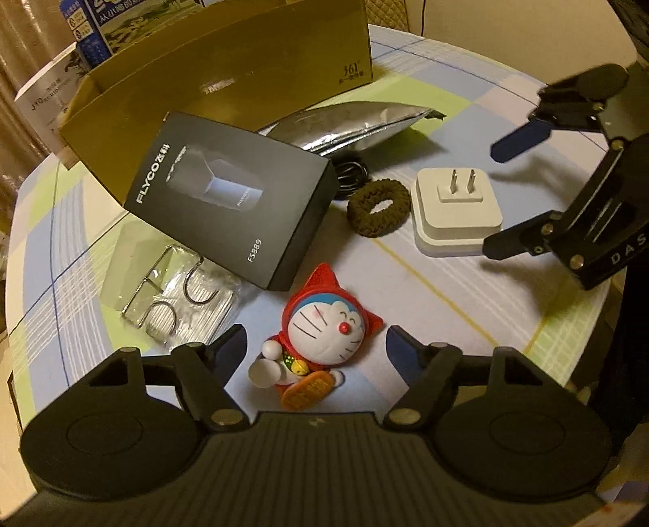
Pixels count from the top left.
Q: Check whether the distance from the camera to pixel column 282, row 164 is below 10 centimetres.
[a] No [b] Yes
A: a
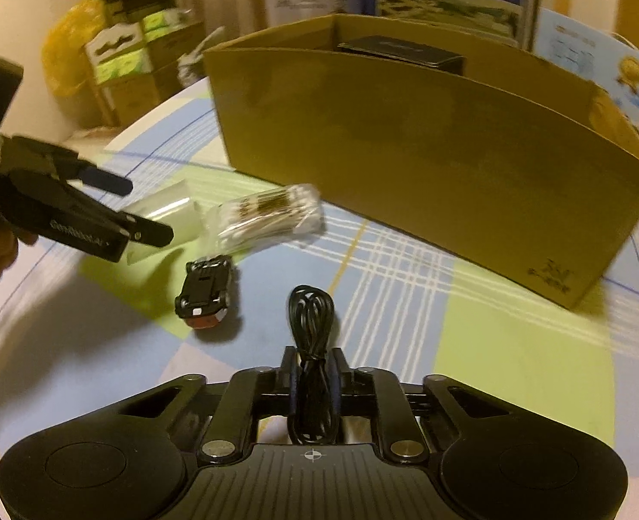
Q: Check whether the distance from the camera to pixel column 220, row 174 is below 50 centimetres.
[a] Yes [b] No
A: a
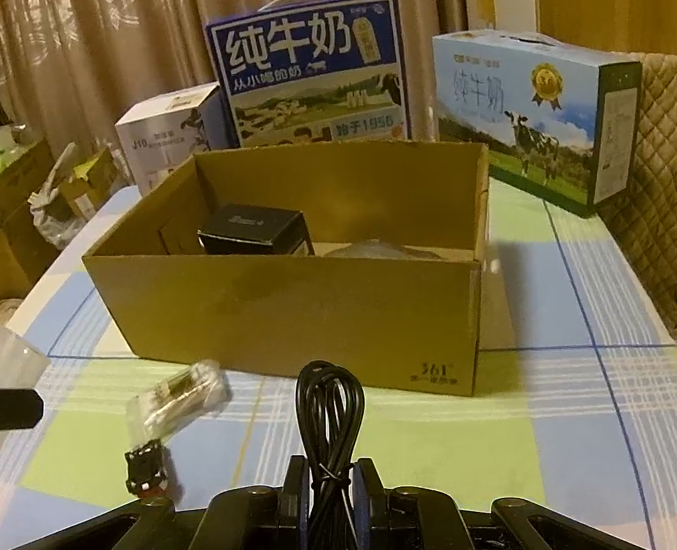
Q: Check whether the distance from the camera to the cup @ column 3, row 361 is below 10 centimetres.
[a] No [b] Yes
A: a
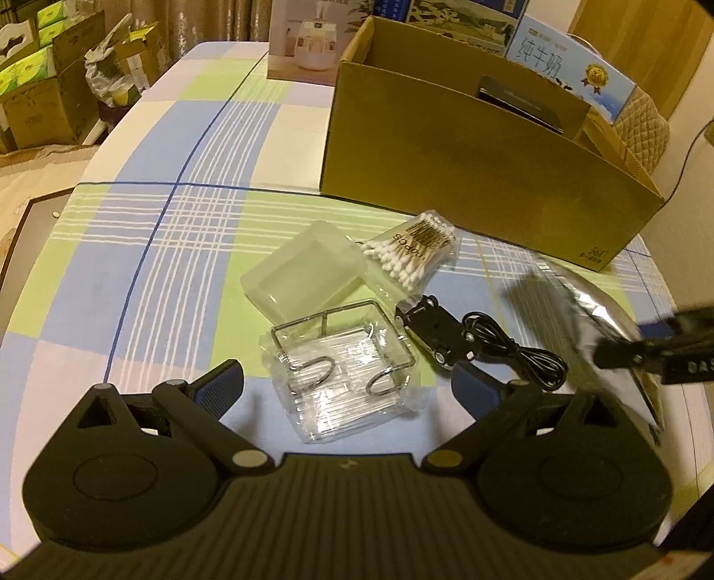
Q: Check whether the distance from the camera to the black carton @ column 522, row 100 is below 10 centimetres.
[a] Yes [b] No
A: b
